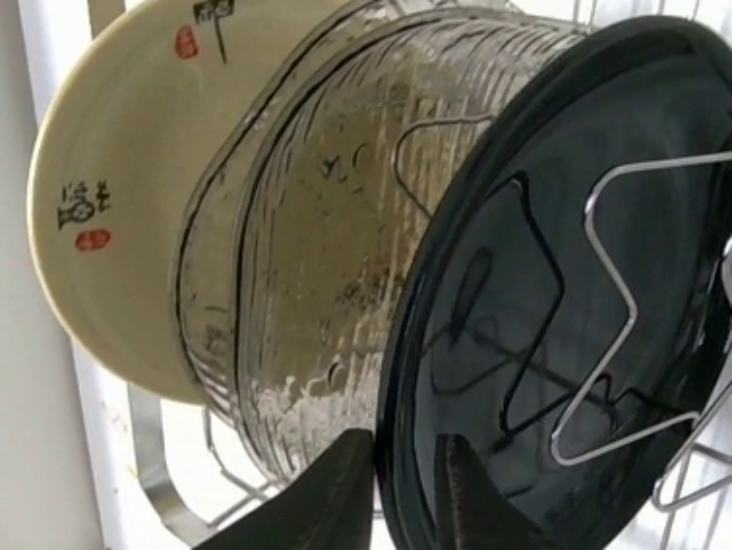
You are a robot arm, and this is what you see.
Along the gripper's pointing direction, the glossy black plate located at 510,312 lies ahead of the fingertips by 3 cm.
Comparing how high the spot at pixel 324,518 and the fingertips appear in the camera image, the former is lower.
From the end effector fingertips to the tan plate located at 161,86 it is 15 cm.
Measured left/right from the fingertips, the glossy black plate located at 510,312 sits 2 cm right.
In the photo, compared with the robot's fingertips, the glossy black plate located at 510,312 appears higher.
